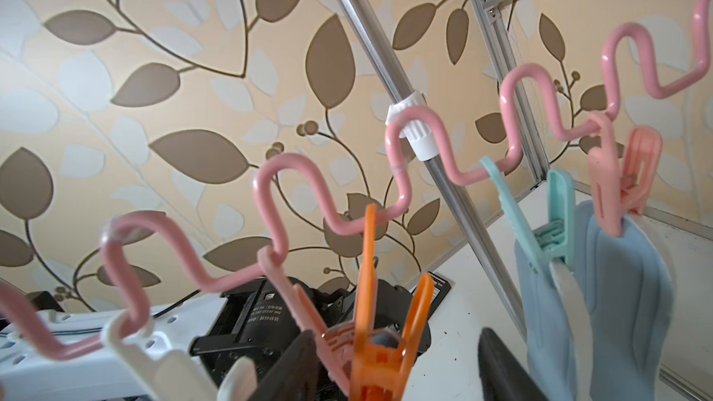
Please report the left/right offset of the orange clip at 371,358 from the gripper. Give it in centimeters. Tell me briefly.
From here, 0.8 centimeters to the left.
